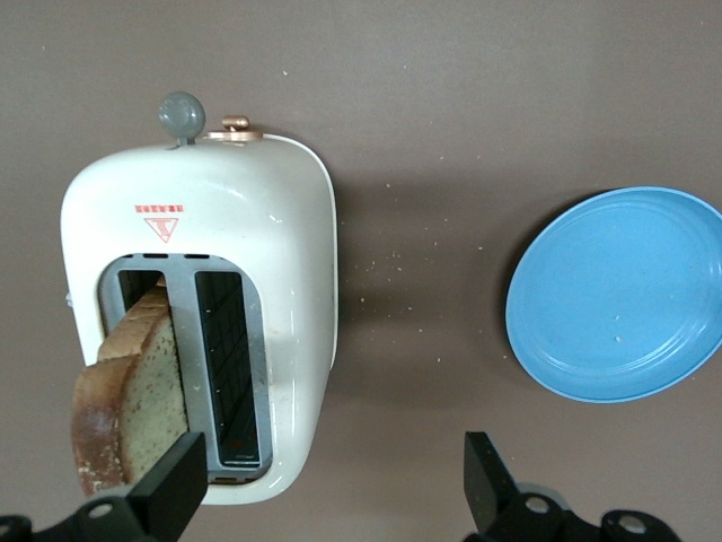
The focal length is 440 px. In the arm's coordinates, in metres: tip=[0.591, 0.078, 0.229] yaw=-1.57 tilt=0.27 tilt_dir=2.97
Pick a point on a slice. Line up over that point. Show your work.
Slice: pixel (129, 405)
Spot straight below the gripper: (364, 251)
Offset right in the image ≈ -0.097 m
Offset up in the image ≈ -0.006 m
Image right, in the arm's axes = (cos(yaw), sin(yaw)) = (cos(-1.57), sin(-1.57)) = (0.001, -1.000)
Image up, in the arm's axes = (-sin(yaw), cos(yaw)) = (1.000, 0.001)
Move = offset right × image right + offset up × image up = -0.097 × (0.001, -1.000) + (-0.006) × (1.000, 0.001) = (-0.006, 0.097) m
New position = tip + move = (0.591, 0.078) + (-0.006, 0.097) = (0.585, 0.175) m
Length of the move = √((-0.006)² + 0.097²) = 0.097 m
Lined up to begin with (within 0.02 m)? 0.097 ≥ 0.02, so no
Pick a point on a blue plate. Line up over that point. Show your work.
Blue plate: pixel (615, 298)
Spot straight below the gripper: (364, 251)
Offset right in the image ≈ 0.224 m
Offset up in the image ≈ -0.045 m
Image right, in the arm's axes = (cos(yaw), sin(yaw)) = (cos(-1.57), sin(-1.57)) = (0.001, -1.000)
Image up, in the arm's axes = (-sin(yaw), cos(yaw)) = (1.000, 0.001)
Move = offset right × image right + offset up × image up = 0.224 × (0.001, -1.000) + (-0.045) × (1.000, 0.001) = (-0.045, -0.224) m
New position = tip + move = (0.591, 0.078) + (-0.045, -0.224) = (0.546, -0.146) m
Length of the move = √((-0.045)² + (-0.224)²) = 0.228 m
Lined up to begin with (within 0.02 m)? 0.228 ≥ 0.02, so no
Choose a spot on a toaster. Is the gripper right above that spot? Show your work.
Toaster: pixel (223, 215)
Spot straight below the gripper: (364, 251)
Offset right in the image ≈ -0.061 m
Offset up in the image ≈ 0.069 m
Image right, in the arm's axes = (cos(yaw), sin(yaw)) = (cos(-1.57), sin(-1.57)) = (0.001, -1.000)
Image up, in the arm's axes = (-sin(yaw), cos(yaw)) = (1.000, 0.001)
Move = offset right × image right + offset up × image up = -0.061 × (0.001, -1.000) + 0.069 × (1.000, 0.001) = (0.069, 0.061) m
New position = tip + move = (0.591, 0.078) + (0.069, 0.061) = (0.660, 0.139) m
Length of the move = √(0.069² + 0.061²) = 0.092 m
Lined up (within 0.02 m)? 0.092 ≥ 0.02, so no
